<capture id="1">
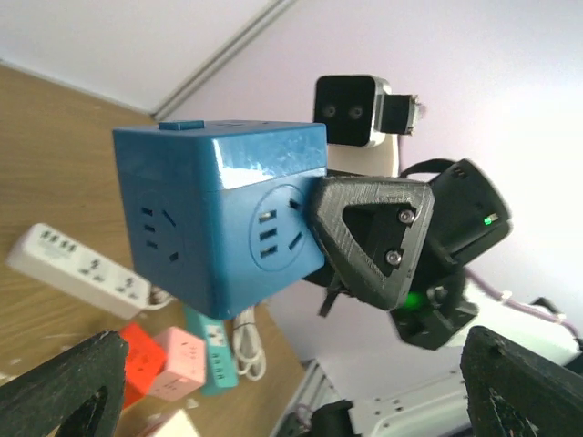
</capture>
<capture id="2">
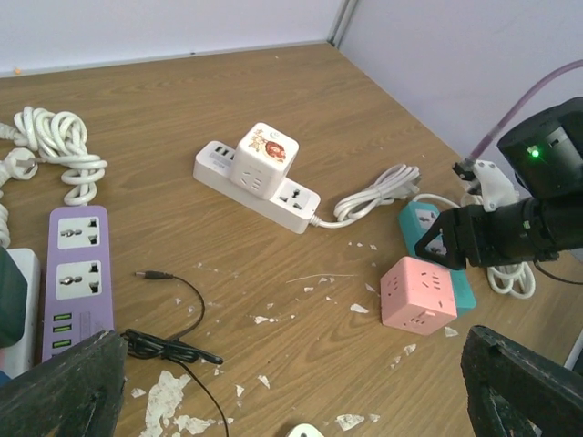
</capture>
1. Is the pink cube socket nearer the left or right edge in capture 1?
left
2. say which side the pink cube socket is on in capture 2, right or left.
right
